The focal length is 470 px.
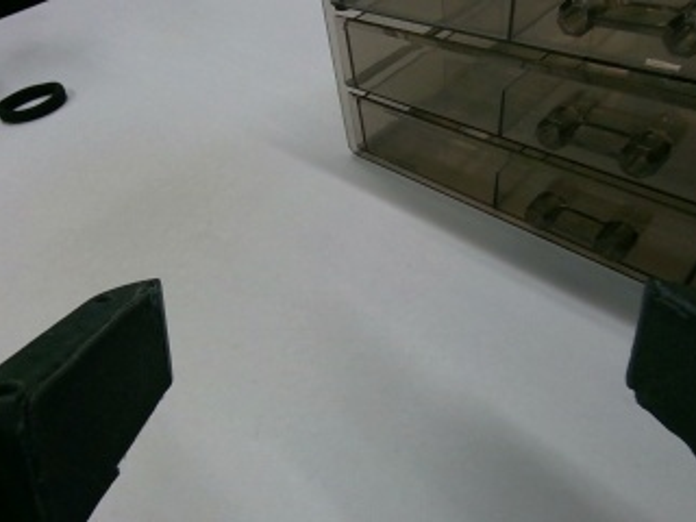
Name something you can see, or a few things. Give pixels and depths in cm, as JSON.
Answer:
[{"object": "smoky plastic drawer box", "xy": [590, 131], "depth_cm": 13.8}]

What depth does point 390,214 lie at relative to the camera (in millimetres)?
206

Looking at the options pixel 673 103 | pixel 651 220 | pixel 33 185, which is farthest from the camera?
pixel 33 185

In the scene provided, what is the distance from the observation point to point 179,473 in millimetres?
145

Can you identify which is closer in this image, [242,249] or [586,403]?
[586,403]

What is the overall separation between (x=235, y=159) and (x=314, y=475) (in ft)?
0.562

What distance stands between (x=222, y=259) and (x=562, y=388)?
14.0 cm

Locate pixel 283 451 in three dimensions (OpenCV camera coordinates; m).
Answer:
(-0.020, 0.058, 0.145)

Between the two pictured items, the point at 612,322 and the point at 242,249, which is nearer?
the point at 612,322

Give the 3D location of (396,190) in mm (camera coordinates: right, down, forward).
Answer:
(22, -32, 216)

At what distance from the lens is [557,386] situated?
144 millimetres

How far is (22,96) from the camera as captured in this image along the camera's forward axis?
1.139 ft

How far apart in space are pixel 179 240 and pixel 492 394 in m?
0.151

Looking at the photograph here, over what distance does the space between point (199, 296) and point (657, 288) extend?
0.523 ft

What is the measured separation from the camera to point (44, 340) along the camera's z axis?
67mm

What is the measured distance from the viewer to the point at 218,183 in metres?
0.242

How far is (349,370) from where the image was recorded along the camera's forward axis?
0.159 meters

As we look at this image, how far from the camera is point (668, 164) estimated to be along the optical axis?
0.132 metres
